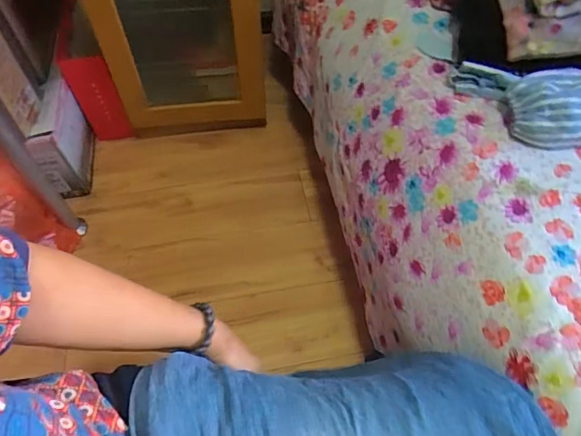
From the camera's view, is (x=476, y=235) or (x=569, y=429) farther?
(x=476, y=235)

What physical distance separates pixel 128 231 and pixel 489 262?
2.772ft

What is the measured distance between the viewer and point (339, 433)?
343 millimetres

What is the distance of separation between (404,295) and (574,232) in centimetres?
20.8

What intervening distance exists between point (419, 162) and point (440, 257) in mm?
134

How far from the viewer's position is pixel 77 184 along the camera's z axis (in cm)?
108.9

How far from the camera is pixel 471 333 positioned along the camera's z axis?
18.65 inches

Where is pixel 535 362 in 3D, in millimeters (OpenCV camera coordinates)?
(237, 140, 415)

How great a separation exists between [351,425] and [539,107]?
413 mm

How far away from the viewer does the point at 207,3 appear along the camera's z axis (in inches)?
35.86

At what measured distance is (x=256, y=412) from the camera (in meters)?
0.360

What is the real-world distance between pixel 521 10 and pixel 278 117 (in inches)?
31.96

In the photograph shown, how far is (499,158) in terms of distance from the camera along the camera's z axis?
52.3 cm

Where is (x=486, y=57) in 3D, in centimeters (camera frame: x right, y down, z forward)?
(25.2, -20.6, 56.1)

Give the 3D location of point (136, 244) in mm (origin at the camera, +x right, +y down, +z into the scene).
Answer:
(-356, 61, 1031)

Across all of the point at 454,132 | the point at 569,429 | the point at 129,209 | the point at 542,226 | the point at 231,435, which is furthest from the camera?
the point at 129,209

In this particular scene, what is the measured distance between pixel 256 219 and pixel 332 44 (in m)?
0.440

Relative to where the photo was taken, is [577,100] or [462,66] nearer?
[577,100]

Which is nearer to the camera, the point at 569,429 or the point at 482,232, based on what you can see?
the point at 569,429

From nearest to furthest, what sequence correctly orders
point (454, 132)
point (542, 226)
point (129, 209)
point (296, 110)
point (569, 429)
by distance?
point (569, 429) < point (542, 226) < point (454, 132) < point (129, 209) < point (296, 110)

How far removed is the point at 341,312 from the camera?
2.950 ft

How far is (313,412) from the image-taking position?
1.175ft

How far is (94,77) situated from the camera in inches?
43.34
